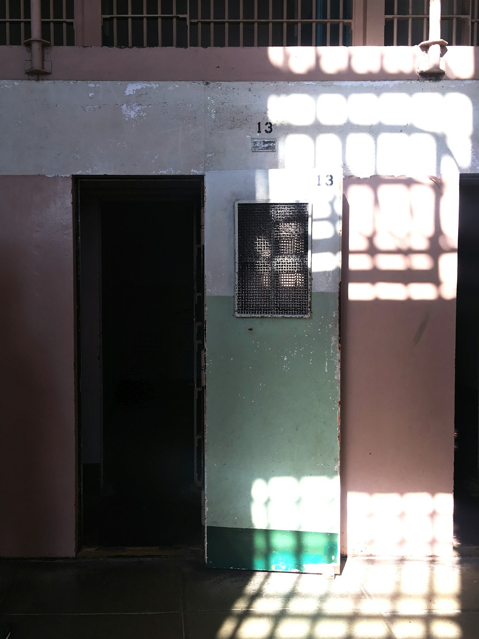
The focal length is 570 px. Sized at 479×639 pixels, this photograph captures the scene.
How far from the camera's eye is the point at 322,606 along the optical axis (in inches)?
139

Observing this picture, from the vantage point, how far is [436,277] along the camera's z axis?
4.11m

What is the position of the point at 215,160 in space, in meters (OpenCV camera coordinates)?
(-0.17, -1.12, 4.00)

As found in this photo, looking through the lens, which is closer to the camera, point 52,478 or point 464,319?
point 52,478

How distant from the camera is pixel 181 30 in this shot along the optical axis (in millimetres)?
7422

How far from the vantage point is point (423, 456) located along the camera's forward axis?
415 centimetres

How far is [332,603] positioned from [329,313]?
73.2 inches

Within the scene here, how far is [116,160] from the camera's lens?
400 centimetres

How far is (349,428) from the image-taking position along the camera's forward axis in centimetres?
413

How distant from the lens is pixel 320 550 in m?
3.92

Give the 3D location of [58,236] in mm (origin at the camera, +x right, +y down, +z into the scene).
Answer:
(-1290, -591, 4051)

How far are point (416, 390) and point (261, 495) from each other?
1.34 meters

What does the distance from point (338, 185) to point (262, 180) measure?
52 centimetres

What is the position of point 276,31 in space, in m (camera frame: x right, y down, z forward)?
(0.46, -3.59, 7.09)

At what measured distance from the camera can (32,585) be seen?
3.75m

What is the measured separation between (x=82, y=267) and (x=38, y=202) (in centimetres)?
141

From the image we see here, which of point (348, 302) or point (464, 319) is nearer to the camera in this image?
point (348, 302)

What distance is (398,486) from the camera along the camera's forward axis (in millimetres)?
4145

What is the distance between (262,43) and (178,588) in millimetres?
6600

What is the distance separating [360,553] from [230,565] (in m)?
0.97
